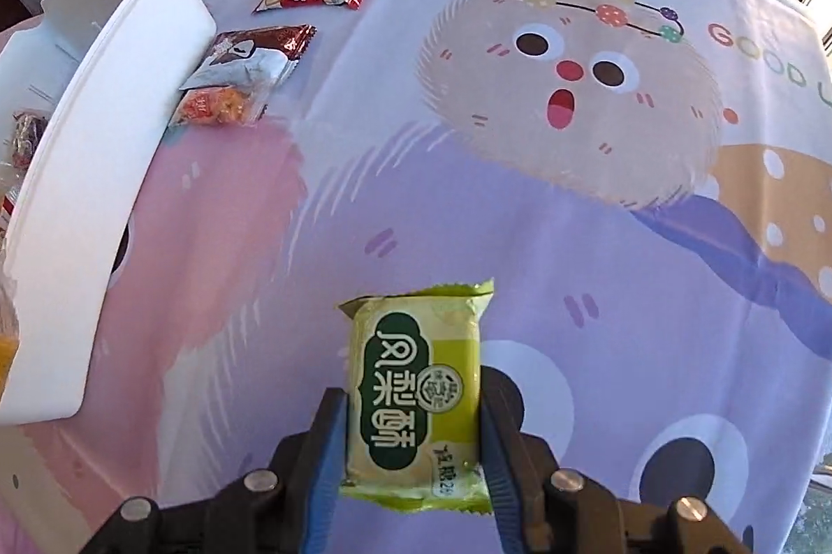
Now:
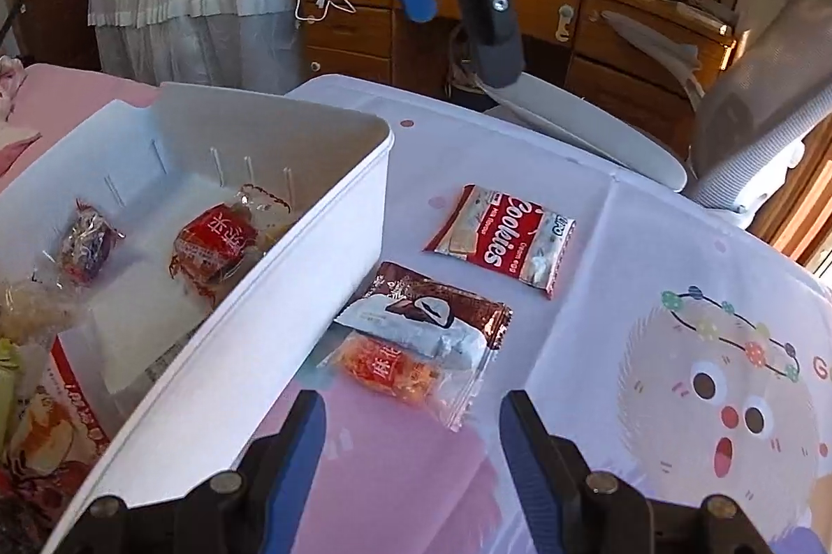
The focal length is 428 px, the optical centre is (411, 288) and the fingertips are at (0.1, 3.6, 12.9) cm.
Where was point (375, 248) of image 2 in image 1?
[205, 27]
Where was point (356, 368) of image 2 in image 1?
[190, 113]
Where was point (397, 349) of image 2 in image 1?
[216, 88]
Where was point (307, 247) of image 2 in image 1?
[114, 46]
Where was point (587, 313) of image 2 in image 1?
[392, 9]
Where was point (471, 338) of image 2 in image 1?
[269, 57]
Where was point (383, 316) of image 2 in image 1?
[207, 70]
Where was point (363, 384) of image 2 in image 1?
[200, 123]
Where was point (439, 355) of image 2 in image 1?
[250, 81]
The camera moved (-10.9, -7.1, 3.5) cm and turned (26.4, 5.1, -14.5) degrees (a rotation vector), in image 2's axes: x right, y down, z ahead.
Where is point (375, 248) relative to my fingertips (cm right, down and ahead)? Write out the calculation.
Match in image 1: (205, 27)
Lens distortion: too large to triangulate
Depth by eye ≈ 23.7 cm
Right of the camera = (x − centre x) × depth / focal length = (375 − 411) × 23.7 / 428 = -2.0 cm
Down from the camera = (y − centre y) × depth / focal length = (248 − 288) × 23.7 / 428 = -2.2 cm
From the fingertips = (right, down, depth) − fingertips = (-2.0, -2.2, 23.7) − (0.1, 3.6, 12.9) = (-2.1, -5.8, 10.8) cm
Would the fingertips close on that exact spot? no
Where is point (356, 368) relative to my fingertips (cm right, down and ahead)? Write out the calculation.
Match in image 1: (190, 113)
Lens distortion: too large to triangulate
Depth by eye ≈ 20.0 cm
Right of the camera = (x − centre x) × depth / focal length = (356 − 411) × 20.0 / 428 = -2.6 cm
Down from the camera = (y − centre y) × depth / focal length = (368 − 288) × 20.0 / 428 = 3.7 cm
From the fingertips = (right, down, depth) − fingertips = (-2.6, 3.7, 20.0) − (0.1, 3.6, 12.9) = (-2.7, 0.1, 7.1) cm
Would the fingertips close on that exact spot? no
